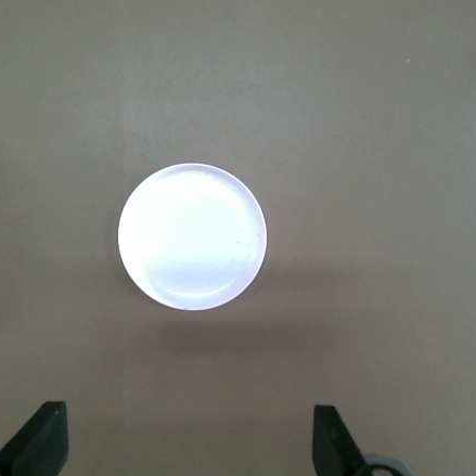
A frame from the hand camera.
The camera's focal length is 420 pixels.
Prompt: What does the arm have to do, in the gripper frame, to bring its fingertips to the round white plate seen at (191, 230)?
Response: 2.5 cm left; 5.7 cm up; 38.5 cm forward

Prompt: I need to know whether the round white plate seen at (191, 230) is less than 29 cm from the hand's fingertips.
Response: No

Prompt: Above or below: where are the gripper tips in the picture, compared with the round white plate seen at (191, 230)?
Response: Below

